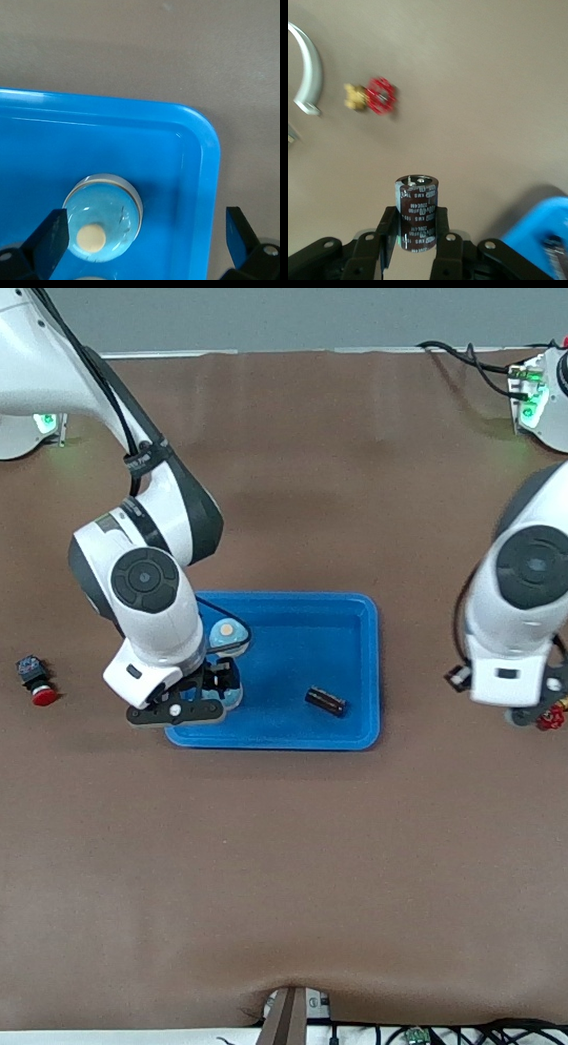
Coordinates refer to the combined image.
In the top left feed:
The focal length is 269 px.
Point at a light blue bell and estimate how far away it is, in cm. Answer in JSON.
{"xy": [103, 217], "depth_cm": 18.6}
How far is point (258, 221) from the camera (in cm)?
23.0
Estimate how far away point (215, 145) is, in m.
0.192
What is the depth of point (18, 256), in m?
0.104
